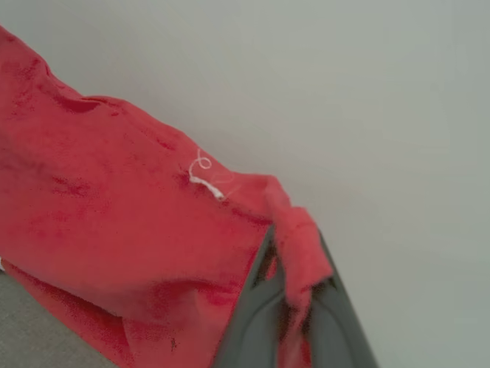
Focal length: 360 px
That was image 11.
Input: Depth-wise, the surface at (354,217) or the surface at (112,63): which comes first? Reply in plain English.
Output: Of the surface at (354,217) and the surface at (112,63), the one in front from the camera's view is the surface at (354,217).
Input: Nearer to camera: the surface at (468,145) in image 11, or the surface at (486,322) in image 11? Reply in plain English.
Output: Of the surface at (486,322) in image 11 and the surface at (468,145) in image 11, the one nearer the lens is the surface at (468,145) in image 11.
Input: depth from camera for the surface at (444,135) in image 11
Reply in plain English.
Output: Relative to the camera, the surface at (444,135) in image 11 sits at a depth of 22.2 centimetres.
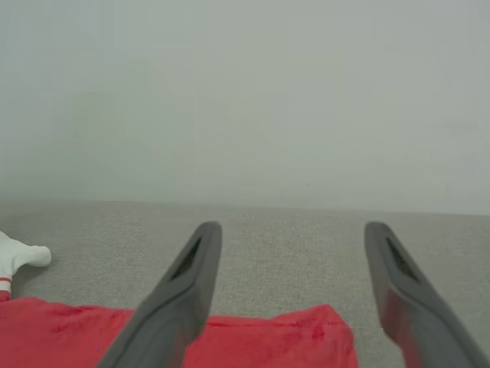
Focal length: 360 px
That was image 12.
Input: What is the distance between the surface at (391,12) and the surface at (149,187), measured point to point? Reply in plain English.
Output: The surface at (391,12) and the surface at (149,187) sit about 46.6 centimetres from each other.
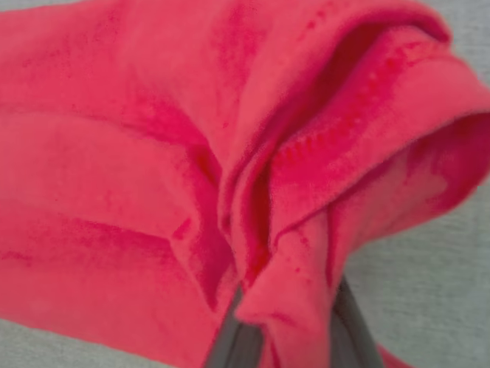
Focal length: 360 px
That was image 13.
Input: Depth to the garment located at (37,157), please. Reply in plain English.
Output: The depth of the garment located at (37,157) is 14.7 centimetres.
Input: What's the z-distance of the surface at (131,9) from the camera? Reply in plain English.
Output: The surface at (131,9) is at a depth of 15.3 centimetres.
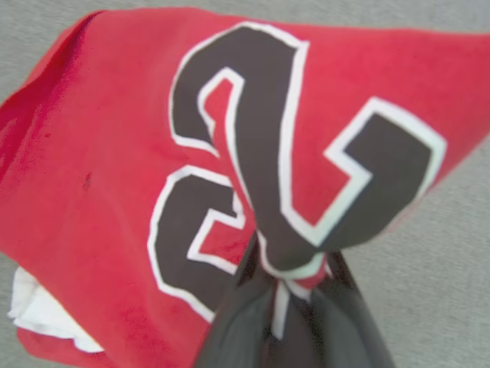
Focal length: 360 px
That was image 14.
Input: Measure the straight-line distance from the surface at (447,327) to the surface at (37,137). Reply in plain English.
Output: The actual distance between the surface at (447,327) and the surface at (37,137) is close to 27.3 centimetres.
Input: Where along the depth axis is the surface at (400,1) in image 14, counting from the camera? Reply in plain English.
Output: The camera's distance to the surface at (400,1) in image 14 comes out to 25.9 centimetres.
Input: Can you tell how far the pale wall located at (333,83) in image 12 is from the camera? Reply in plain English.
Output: The pale wall located at (333,83) in image 12 appears at a camera distance of 53.2 centimetres.
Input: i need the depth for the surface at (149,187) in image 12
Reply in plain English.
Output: The surface at (149,187) in image 12 lies at roughly 65.8 centimetres from the camera.
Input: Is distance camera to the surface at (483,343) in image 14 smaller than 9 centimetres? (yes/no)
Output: No.
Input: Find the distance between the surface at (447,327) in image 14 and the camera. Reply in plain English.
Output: The estimated depth of the surface at (447,327) in image 14 from the camera is 22.7 centimetres.
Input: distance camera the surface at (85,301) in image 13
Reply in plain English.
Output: The surface at (85,301) in image 13 lies at roughly 14.8 centimetres from the camera.
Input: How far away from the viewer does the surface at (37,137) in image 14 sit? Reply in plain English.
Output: The distance between the lens and the surface at (37,137) in image 14 is 19.8 centimetres.
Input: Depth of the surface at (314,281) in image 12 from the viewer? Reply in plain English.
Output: From the look of it, the surface at (314,281) in image 12 is 30.6 centimetres from the camera.
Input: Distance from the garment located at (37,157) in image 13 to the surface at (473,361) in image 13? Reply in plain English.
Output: The actual distance between the surface at (473,361) in image 13 and the garment located at (37,157) in image 13 is close to 17.8 centimetres.
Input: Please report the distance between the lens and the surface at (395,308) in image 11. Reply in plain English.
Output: The z-distance from the camera to the surface at (395,308) in image 11 is 29.0 centimetres.
